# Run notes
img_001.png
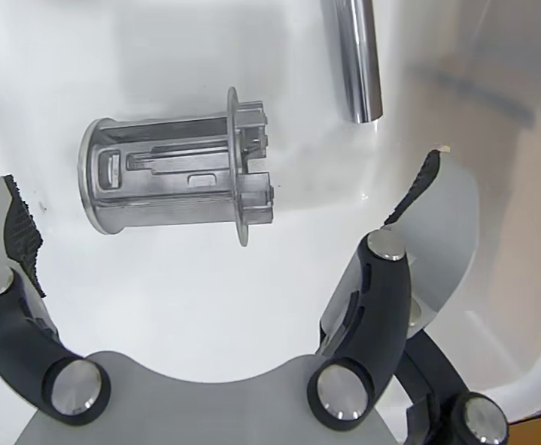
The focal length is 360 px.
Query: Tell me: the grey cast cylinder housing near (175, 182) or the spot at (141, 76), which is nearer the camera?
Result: The grey cast cylinder housing near (175, 182)
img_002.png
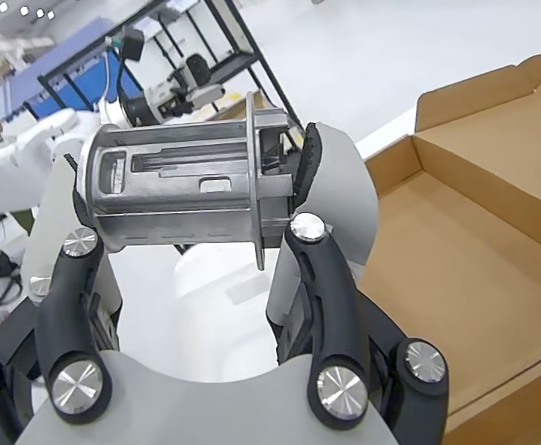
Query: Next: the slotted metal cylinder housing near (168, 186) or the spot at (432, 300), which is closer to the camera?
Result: The slotted metal cylinder housing near (168, 186)
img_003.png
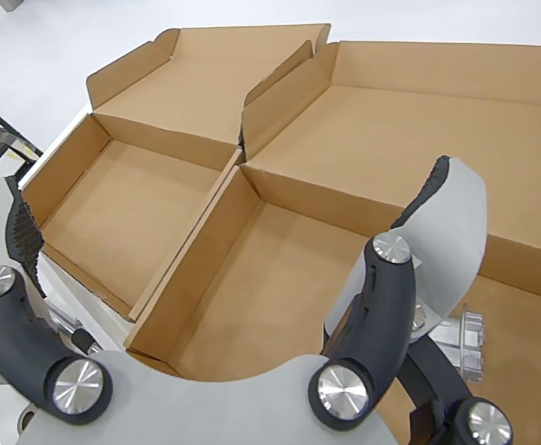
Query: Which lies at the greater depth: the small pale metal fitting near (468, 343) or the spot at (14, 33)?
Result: The spot at (14, 33)
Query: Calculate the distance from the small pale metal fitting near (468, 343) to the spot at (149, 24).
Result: 251.0 cm
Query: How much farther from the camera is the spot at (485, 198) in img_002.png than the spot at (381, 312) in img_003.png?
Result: 38.0 cm
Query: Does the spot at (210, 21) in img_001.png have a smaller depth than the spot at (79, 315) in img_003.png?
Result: Yes
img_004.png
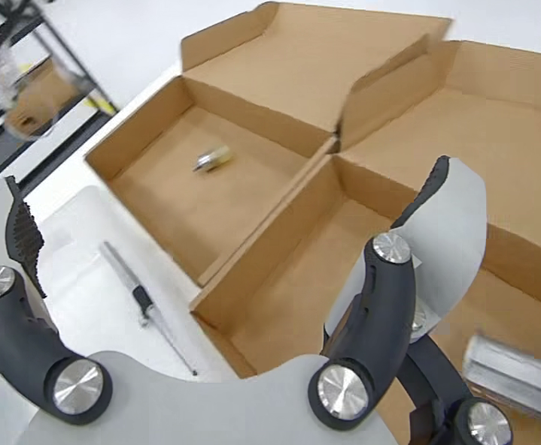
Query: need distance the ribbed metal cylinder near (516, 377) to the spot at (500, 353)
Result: 1.7 cm
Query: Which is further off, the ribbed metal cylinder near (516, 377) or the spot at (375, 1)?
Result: The spot at (375, 1)
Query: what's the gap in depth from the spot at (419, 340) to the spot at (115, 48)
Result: 213.5 cm
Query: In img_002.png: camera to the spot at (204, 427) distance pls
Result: 6.3 cm
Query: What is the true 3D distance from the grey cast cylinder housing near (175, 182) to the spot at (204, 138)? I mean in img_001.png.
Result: 1.7 cm
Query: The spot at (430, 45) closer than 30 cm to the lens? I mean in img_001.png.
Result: Yes
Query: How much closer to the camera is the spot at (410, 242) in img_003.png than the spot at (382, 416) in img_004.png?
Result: 23.9 cm
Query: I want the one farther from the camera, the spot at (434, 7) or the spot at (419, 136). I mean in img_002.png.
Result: The spot at (434, 7)
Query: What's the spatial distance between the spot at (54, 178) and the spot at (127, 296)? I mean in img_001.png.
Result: 8.3 cm
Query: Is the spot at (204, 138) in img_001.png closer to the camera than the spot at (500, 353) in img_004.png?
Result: Yes
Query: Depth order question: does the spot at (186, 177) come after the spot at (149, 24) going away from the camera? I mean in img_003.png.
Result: No
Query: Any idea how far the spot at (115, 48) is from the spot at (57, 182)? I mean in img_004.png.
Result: 208.8 cm
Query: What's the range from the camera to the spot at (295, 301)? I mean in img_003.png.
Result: 37.9 cm
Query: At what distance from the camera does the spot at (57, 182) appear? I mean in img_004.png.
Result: 61.5 cm
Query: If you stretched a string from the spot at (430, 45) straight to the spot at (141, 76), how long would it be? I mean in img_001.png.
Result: 13.2 cm
